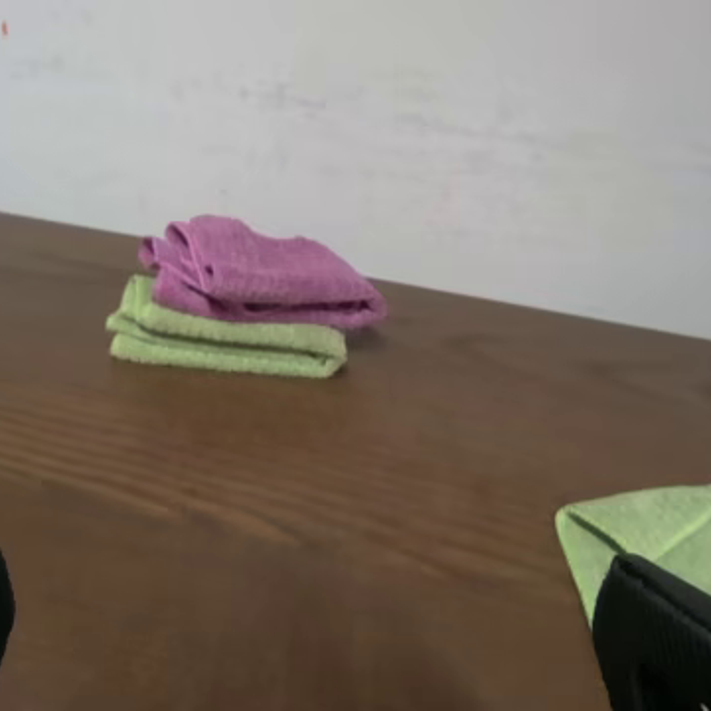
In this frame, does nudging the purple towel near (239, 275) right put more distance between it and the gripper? no
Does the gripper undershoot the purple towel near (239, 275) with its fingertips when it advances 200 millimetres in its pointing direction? yes
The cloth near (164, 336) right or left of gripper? left
